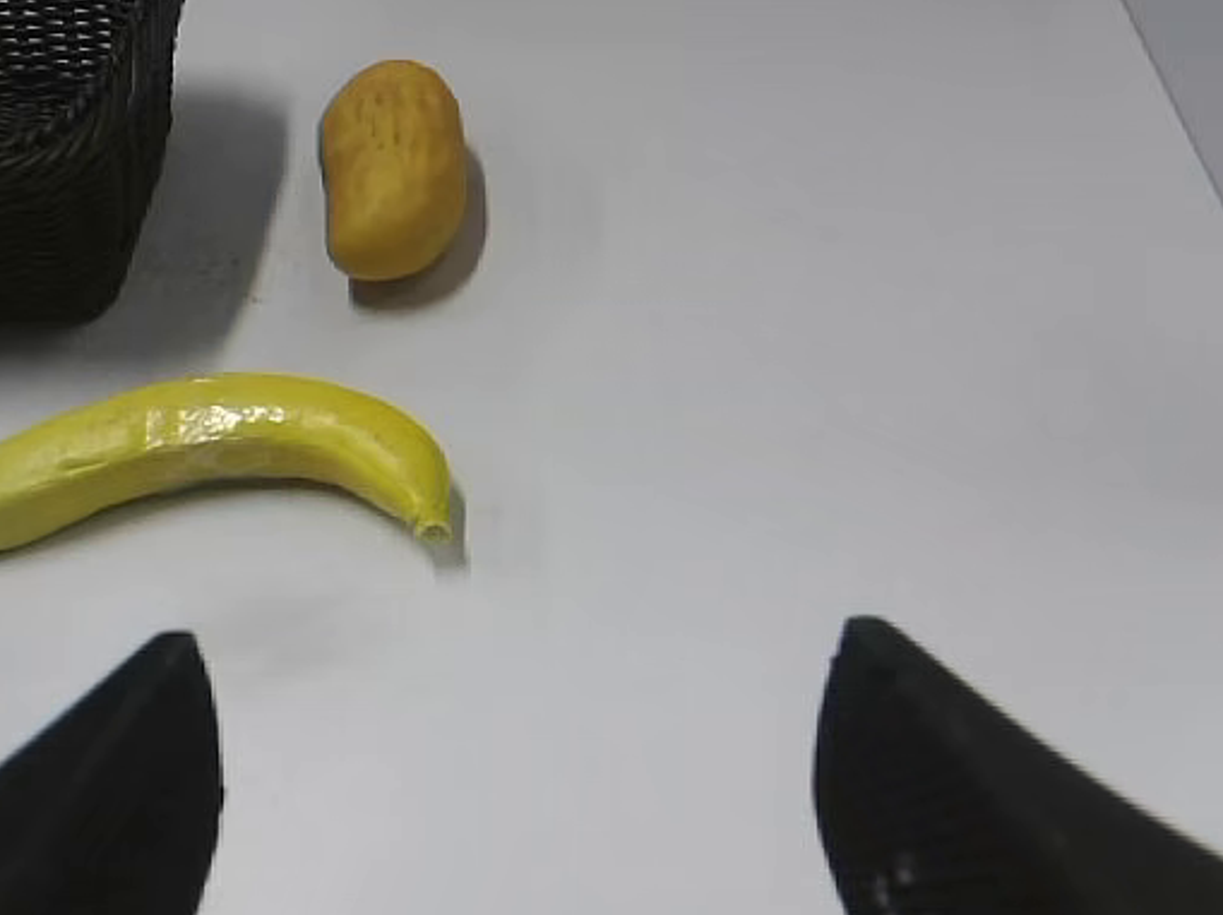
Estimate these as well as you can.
If a bug swapped left and right in a detector, which object would it wrongly call the right one, the orange-yellow fruit at <395, 169> or the banana? the banana
If someone meant to list the orange-yellow fruit at <395, 169> and the banana from left to right but mistakenly went right to left, which would they name first, the banana or the orange-yellow fruit at <395, 169>? the orange-yellow fruit
